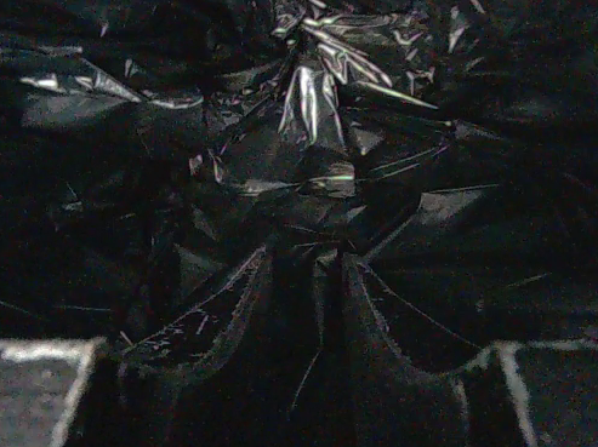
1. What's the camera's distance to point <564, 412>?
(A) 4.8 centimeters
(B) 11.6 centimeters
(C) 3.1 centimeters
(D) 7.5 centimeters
(C) 3.1 centimeters
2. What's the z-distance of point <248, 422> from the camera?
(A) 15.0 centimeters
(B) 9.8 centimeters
(B) 9.8 centimeters
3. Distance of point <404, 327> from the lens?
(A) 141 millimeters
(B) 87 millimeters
(B) 87 millimeters
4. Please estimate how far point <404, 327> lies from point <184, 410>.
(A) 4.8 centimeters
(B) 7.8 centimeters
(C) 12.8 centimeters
(A) 4.8 centimeters
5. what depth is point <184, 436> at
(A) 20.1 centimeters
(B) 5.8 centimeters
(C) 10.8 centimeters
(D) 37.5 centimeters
(B) 5.8 centimeters
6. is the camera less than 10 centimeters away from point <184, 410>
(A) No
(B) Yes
(B) Yes
